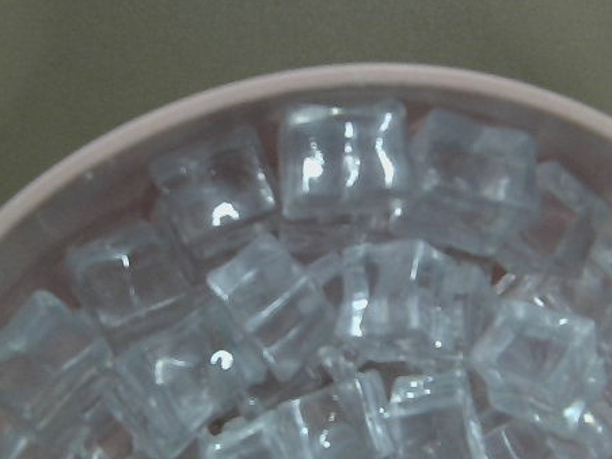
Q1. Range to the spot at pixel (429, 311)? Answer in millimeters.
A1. 148

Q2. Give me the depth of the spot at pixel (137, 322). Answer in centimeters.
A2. 14.5

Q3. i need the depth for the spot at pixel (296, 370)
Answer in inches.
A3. 5.9

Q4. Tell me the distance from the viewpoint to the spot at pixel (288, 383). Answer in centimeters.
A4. 15.3

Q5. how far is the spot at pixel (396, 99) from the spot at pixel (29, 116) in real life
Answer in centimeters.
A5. 13.2

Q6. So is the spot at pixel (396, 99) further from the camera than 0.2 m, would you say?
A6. Nope.

